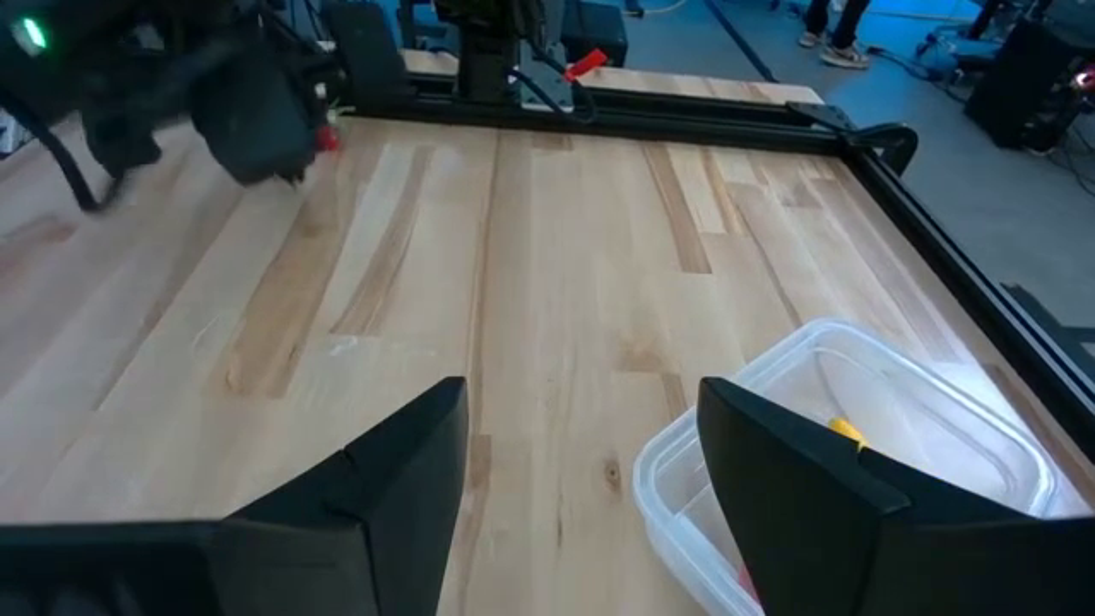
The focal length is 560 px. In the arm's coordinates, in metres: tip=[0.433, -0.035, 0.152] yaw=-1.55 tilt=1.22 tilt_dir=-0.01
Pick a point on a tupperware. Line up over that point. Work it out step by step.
Tupperware: pixel (924, 435)
Spot straight below the gripper: below the image
Offset right in the image ≈ 0.218 m
Offset up in the image ≈ 0.115 m
Image right, in the arm's axes = (cos(yaw), sin(yaw)) = (cos(-1.55), sin(-1.55)) = (0.021, -1.000)
Image up, in the arm's axes = (-sin(yaw), cos(yaw)) = (1.000, 0.021)
Move = offset right × image right + offset up × image up = 0.218 × (0.021, -1.000) + 0.115 × (1.000, 0.021) = (0.120, -0.216) m
Target = tip + move = (0.433, -0.035) + (0.120, -0.216) = (0.553, -0.251) m
Distance to move = √(0.120² + (-0.216)²) = 0.247 m
Lined up before moving (within 0.02 m)? 0.247 ≥ 0.02, so no
